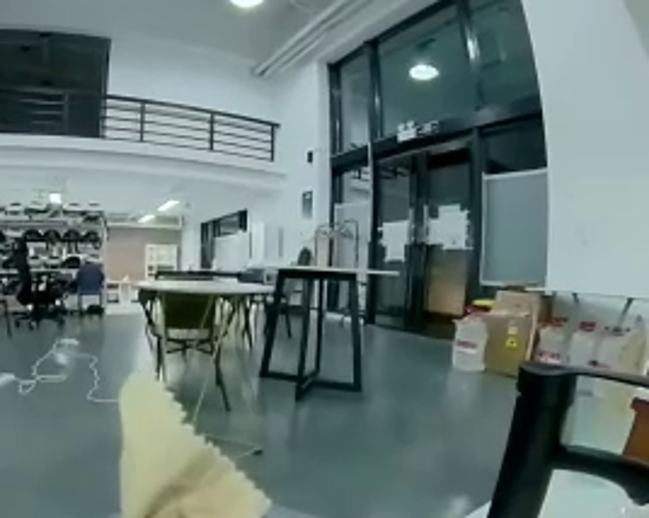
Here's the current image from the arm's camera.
Q1. Is the distance from the camera to the spot at pixel (362, 22) greater than the distance to the spot at pixel (316, 378)? (Y/N)
A1. Y

Q2. Is the distance from the camera to the spot at pixel (32, 366) greater than the distance to the spot at pixel (507, 313)? (Y/N)
A2. N

Q3. Is the distance from the camera to the spot at pixel (519, 289) greater than the distance to the spot at pixel (185, 168)? (Y/N)
A3. N

Q4. Depth reading at the spot at pixel (219, 136)?
A4. The spot at pixel (219, 136) is at a depth of 21.2 feet.

Q5. In the actual world, the spot at pixel (219, 136) is how far from the spot at pixel (519, 289)?
A5. The vector from the spot at pixel (219, 136) to the spot at pixel (519, 289) has a length of 17.3 feet.

Q6. How far is the spot at pixel (507, 313) located from the spot at pixel (316, 378)?
A6. Measured point to point, the spot at pixel (507, 313) and the spot at pixel (316, 378) are 6.4 feet apart.

